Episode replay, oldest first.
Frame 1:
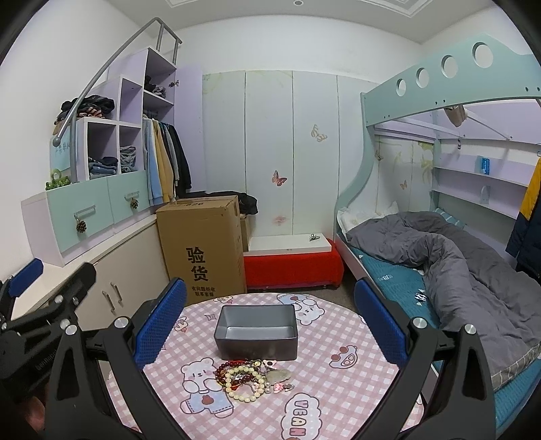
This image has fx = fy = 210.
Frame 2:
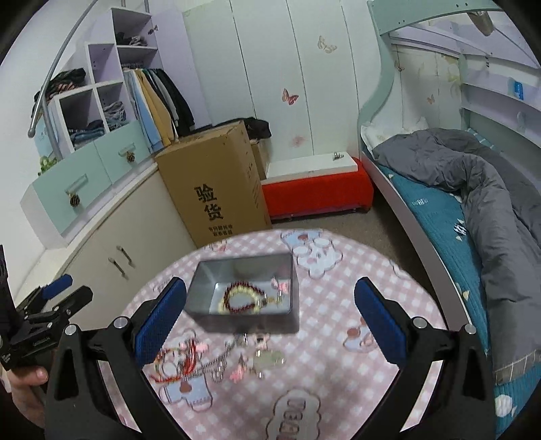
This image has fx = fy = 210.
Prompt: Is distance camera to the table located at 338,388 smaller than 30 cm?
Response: Yes.

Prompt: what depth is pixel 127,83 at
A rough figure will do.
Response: 79 cm.

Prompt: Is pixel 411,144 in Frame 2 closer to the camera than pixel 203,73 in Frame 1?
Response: Yes.

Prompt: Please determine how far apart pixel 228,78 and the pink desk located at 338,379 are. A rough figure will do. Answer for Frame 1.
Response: 194 cm.

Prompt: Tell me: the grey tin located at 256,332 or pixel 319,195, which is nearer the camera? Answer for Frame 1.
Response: The grey tin located at 256,332.

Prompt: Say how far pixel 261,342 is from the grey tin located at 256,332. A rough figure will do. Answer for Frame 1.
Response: 9 cm.

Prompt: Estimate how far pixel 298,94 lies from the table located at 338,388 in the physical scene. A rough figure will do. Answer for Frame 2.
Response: 158 cm.

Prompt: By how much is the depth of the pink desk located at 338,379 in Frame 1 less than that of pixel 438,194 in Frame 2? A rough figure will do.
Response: 53 cm.

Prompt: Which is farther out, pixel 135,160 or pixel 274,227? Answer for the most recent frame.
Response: Pixel 274,227.

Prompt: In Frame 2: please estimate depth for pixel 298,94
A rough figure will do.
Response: 130 cm.

